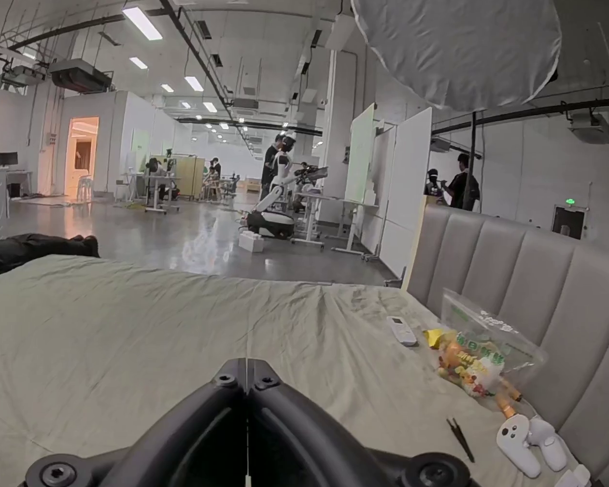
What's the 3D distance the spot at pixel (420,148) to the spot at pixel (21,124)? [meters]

8.53

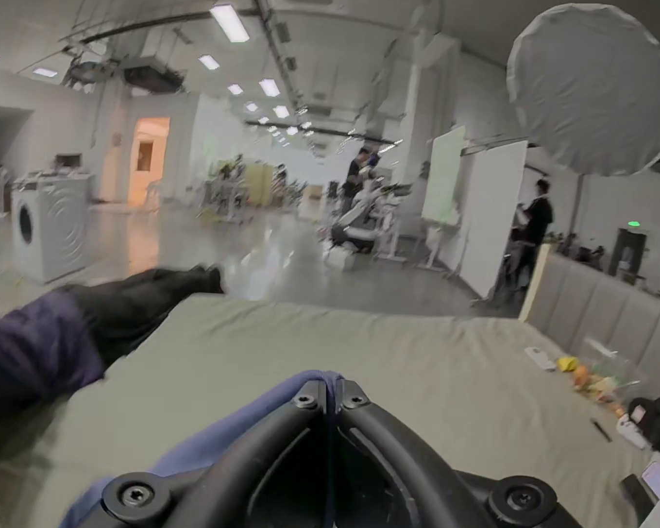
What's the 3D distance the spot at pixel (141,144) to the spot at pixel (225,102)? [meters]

2.62

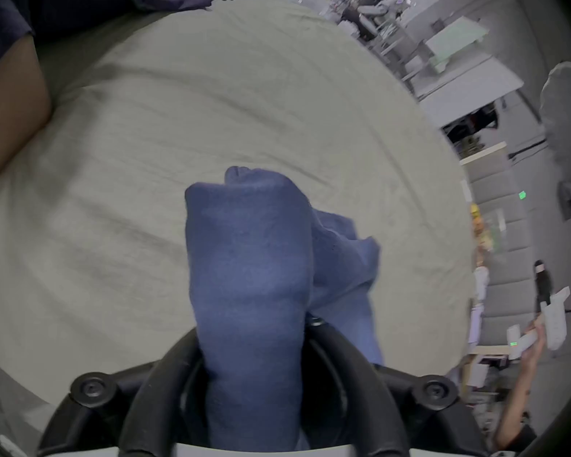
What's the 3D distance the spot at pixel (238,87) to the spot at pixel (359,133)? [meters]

0.23

